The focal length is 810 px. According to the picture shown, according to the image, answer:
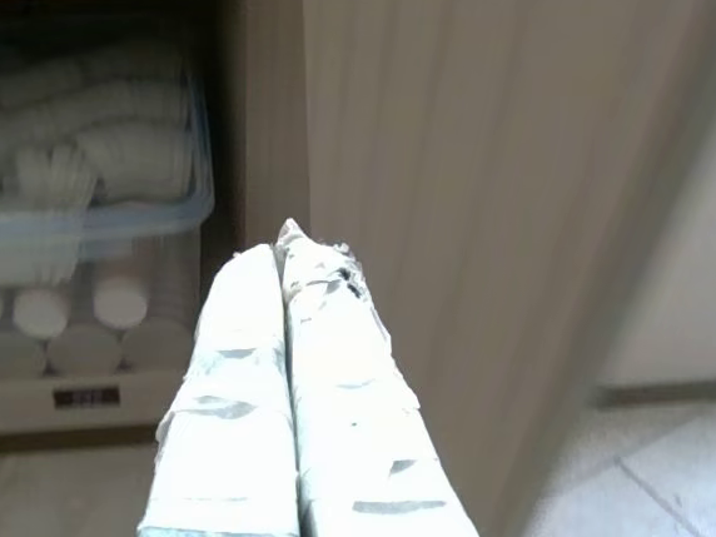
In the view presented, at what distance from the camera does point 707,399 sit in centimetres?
100.4

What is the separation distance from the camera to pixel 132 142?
2.670 ft

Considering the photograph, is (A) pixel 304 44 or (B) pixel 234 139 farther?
(B) pixel 234 139

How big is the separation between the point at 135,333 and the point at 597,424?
532mm

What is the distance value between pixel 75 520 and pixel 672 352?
2.186ft

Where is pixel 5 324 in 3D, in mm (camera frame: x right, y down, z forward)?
(-360, 57, 771)

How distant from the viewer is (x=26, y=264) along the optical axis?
0.717 m

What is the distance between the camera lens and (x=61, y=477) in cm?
83.1

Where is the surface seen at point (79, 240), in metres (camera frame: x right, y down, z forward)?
(-0.253, -0.026, 0.701)

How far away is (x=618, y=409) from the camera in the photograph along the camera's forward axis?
977 mm

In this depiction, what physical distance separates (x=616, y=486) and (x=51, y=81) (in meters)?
0.770

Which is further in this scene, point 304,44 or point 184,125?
point 184,125

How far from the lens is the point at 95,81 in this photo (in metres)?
0.904

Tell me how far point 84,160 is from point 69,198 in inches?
1.75

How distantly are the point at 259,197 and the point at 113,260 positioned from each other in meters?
0.184

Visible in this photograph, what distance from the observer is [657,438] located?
953 millimetres

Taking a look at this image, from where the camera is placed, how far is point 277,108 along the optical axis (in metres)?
0.532

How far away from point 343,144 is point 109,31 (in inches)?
26.46

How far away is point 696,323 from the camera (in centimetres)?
90.6

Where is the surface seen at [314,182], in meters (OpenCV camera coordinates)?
(-0.027, -0.049, 0.463)
